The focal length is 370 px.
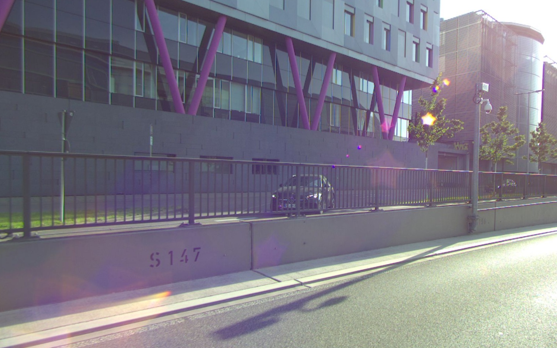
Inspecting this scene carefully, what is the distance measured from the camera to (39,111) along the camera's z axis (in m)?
19.4

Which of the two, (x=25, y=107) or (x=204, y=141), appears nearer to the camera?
(x=25, y=107)

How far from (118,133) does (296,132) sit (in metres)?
13.1

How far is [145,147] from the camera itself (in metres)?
22.5

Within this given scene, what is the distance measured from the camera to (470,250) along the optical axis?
8.33 m

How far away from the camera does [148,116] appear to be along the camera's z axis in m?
22.6

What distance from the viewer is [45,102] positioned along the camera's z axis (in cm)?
1955

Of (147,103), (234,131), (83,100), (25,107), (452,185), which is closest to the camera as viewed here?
(452,185)

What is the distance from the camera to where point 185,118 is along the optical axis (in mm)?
23972

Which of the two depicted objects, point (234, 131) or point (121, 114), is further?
point (234, 131)

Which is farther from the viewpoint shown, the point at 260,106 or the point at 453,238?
the point at 260,106

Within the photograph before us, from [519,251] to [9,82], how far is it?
23068mm

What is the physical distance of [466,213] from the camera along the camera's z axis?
10.9 m

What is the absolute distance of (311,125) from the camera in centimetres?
3094

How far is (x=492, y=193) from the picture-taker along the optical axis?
1261cm

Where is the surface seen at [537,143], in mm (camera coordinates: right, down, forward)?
(24033, -2699, 32966)

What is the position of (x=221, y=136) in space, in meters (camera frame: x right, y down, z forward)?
(-3.85, -2.44, 25.50)

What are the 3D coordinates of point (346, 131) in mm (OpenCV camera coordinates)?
(6595, -4014, 35704)

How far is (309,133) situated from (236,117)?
20.4 feet

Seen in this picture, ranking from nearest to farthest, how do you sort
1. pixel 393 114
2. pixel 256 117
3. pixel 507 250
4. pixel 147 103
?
pixel 507 250
pixel 147 103
pixel 256 117
pixel 393 114

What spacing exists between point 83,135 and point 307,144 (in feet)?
52.5

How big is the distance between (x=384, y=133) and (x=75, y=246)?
35.1 meters

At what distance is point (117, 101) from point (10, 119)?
18.0 ft
